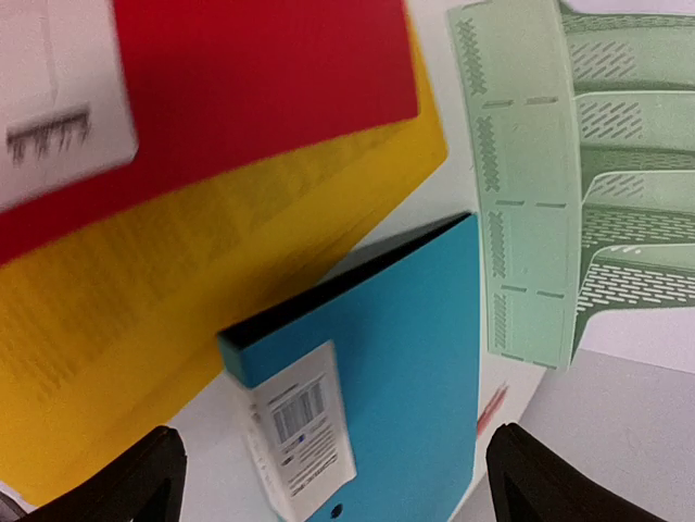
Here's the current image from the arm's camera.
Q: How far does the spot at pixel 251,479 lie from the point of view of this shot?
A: Somewhere near 16.7 cm.
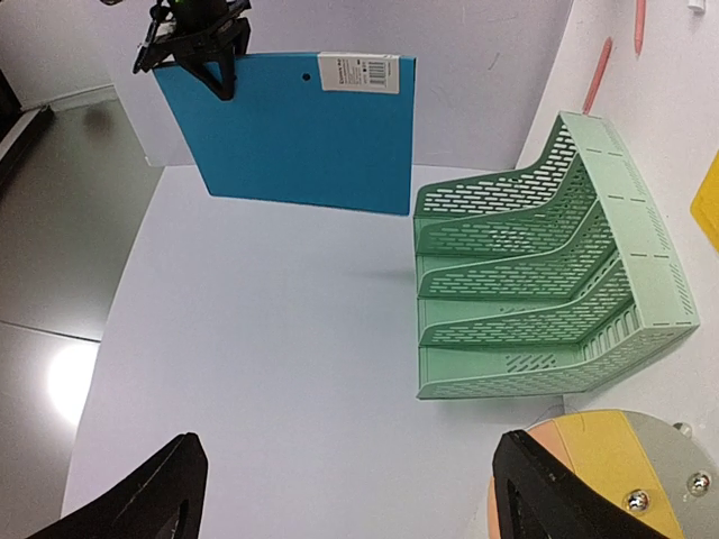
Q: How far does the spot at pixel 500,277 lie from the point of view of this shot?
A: Somewhere near 53.0 cm.
